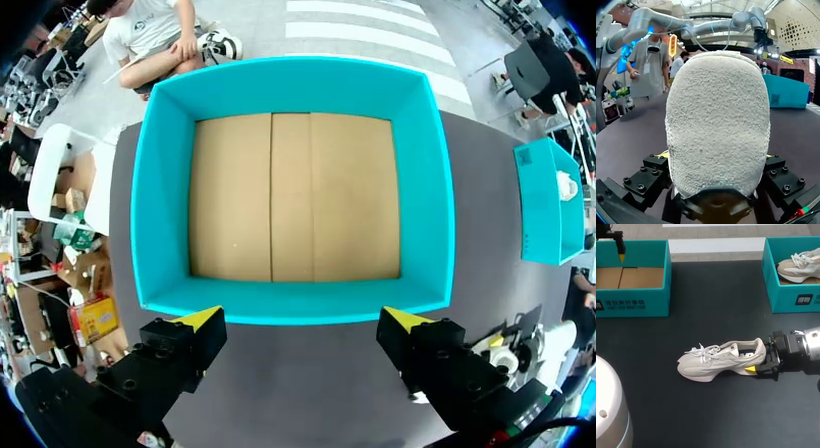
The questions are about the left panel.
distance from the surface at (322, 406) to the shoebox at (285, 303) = 12.3 inches
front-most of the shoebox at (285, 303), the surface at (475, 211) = The shoebox at (285, 303)
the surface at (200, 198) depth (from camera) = 13.3 inches
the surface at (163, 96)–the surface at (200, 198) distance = 7.2 inches
